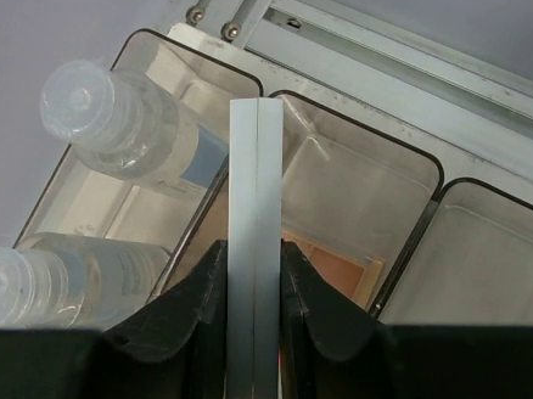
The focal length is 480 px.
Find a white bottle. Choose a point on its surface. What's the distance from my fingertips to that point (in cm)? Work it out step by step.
Where the fingertips would meet: at (253, 252), depth ~ 14.9 cm
White bottle: at (129, 131), depth ~ 16.9 cm
Ahead = object depth - fingertip depth = 16.9 - 14.9 = 2.0 cm
Right of the fingertips ~ -4.4 cm
Down from the fingertips ~ -4.0 cm
Total distance = sqrt(ahead**2 + right**2 + down**2) = sqrt(2.0**2 + (-4.4)**2 + (-4.0)**2) = 6.3 cm
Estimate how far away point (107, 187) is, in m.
0.293
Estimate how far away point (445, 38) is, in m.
0.280
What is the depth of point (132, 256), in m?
0.208
